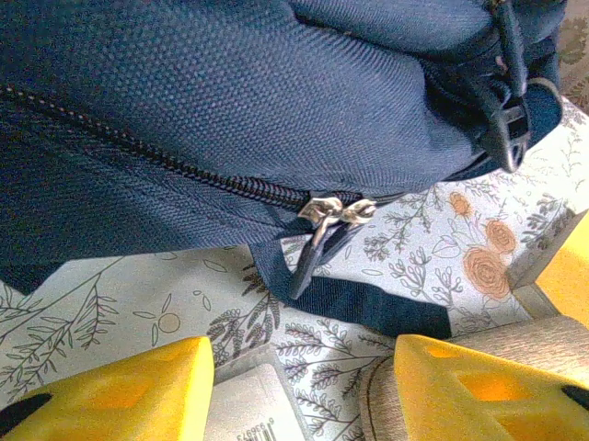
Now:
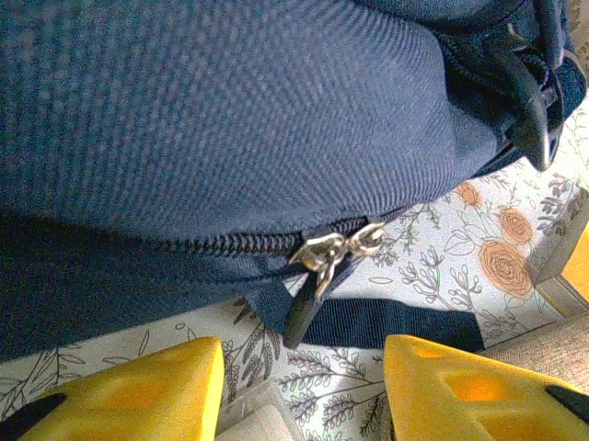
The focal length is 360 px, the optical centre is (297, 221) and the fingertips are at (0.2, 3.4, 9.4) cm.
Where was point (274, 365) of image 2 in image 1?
[274, 333]
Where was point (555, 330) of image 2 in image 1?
[519, 326]
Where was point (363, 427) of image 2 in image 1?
[345, 392]
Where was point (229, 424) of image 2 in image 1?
[233, 374]
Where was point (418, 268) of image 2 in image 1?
[406, 265]
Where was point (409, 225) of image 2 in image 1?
[402, 227]
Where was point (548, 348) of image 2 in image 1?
[509, 339]
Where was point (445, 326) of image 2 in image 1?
[418, 314]
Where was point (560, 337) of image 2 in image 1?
[522, 331]
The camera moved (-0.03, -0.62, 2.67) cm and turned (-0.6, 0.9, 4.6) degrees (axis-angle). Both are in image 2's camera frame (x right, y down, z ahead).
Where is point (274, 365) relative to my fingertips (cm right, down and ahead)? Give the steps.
Same point in image 1: (274, 333)
Lens distortion: small
With the camera's turn undone = (274, 333) rotated by (0.6, -0.9, -4.6) degrees = (277, 331)
Shift in y = 331 - 365 = -34 px
Pixels from centre = 331 - 221 = 110 px
Depth = (focal length · move down - pixels from centre · move ahead) / shift = (360 · (-0.62) - 110 · 2.67) / (-34) = (-223.2 - 293.7) / (-34) = -516.9 / (-34) = 15.2 cm
Right of the camera = (x - centre x) · depth / focal length = (274 - 297) · 15.2 / 360 = -1.0 cm
Down from the camera = (y - centre y) · depth / focal length = (365 - 221) · 15.2 / 360 = 6.1 cm
From the fingertips = (right, down, depth) - fingertips = (-1.0, 6.1, 15.2) - (0.2, 3.4, 9.4) = (-1.2, 2.7, 5.8) cm
Is that point where the fingertips would close? no
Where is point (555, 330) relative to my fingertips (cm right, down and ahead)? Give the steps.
Same point in image 1: (519, 326)
Lens distortion: small
With the camera's turn undone = (519, 326) rotated by (0.6, -0.9, -4.6) degrees = (518, 303)
Shift in x = 518 - 555 = -37 px
Pixels from centre = 518 - 297 = 221 px
Depth = (focal length · move right - pixels from centre · move ahead) / shift = (360 · (-0.03) - 221 · 2.67) / (-37) = (-10.8 - 590.07) / (-37) = -600.87 / (-37) = 16.2 cm
Right of the camera ≈ 11.8 cm
Down from the camera ≈ 5.0 cm
From the fingertips = (right, down, depth) - fingertips = (11.8, 5.0, 16.2) - (0.2, 3.4, 9.4) = (11.6, 1.6, 6.8) cm
Is that point where the fingertips would close? no
